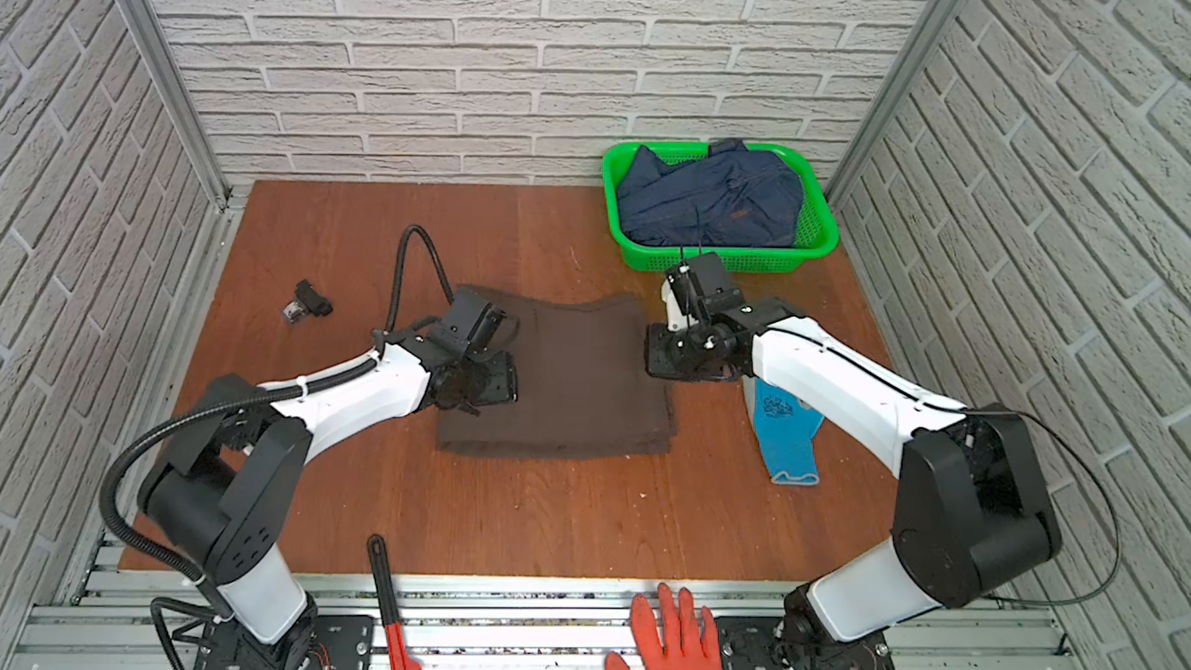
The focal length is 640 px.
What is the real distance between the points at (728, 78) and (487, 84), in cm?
41.1
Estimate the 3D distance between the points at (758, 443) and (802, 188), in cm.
47.9
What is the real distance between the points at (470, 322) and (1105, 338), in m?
0.708
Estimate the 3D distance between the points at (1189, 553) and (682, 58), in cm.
85.0
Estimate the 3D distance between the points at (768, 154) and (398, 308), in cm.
76.9
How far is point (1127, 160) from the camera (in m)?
0.693
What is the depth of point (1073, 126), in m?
0.760
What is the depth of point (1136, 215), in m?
0.683
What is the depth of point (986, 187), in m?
0.895
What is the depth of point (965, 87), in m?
0.947
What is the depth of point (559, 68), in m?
1.087
